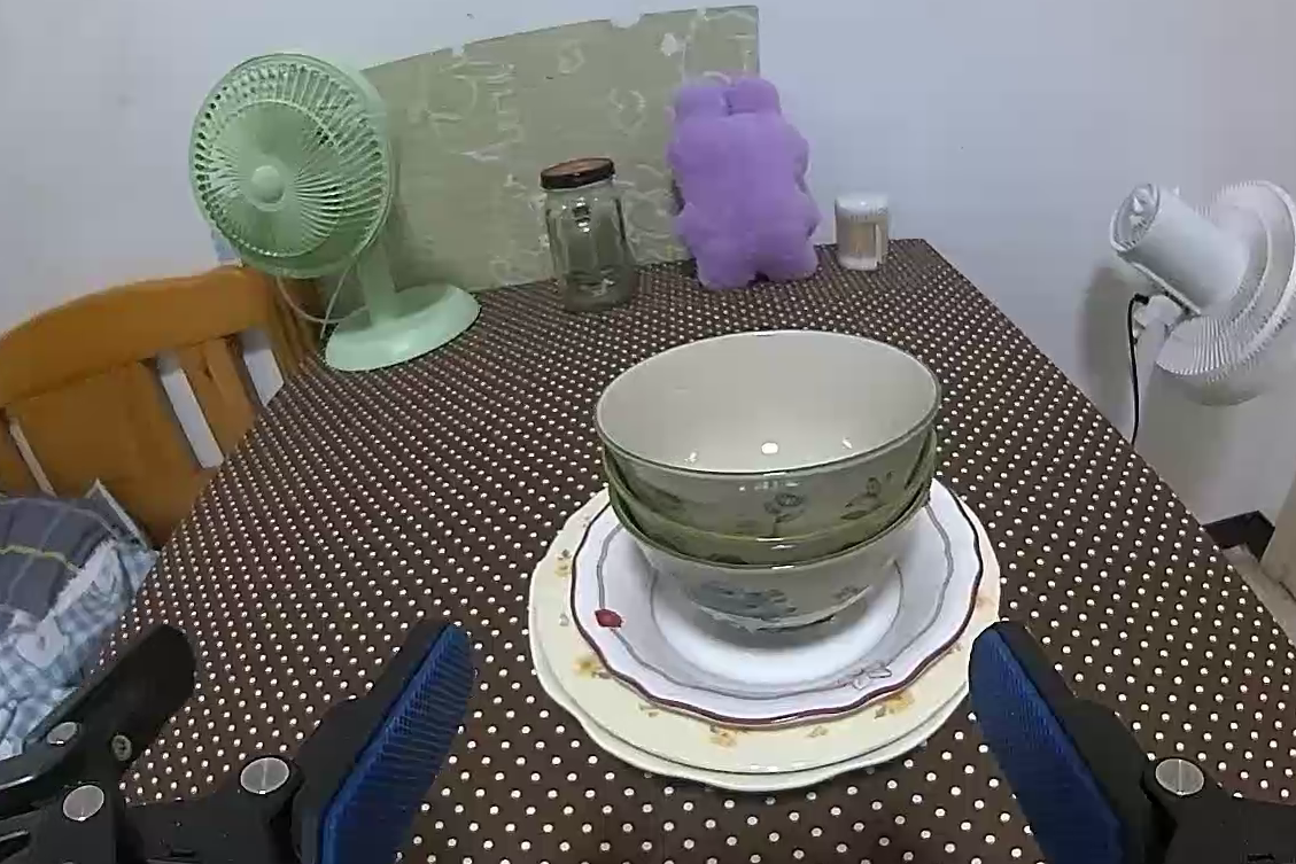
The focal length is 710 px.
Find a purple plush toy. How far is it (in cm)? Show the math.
Location: (734, 150)
Edges: (680, 188), (805, 173)
Size in pixels = √((805 - 680)² + (188 - 173)²) = 126 px
Real size ≈ 12.4 cm
Distance = focal length · real size / size in pixels = 710 · 12.4 / 126 = 69.9 cm
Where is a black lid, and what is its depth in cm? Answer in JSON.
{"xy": [581, 171], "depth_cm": 60.3}
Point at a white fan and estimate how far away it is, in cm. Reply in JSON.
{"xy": [1238, 274], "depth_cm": 62.1}
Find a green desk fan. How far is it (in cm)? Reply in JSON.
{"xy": [287, 146], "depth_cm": 46.3}
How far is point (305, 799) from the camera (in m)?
0.065
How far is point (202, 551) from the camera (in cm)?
40.5
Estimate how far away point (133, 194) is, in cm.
62.7
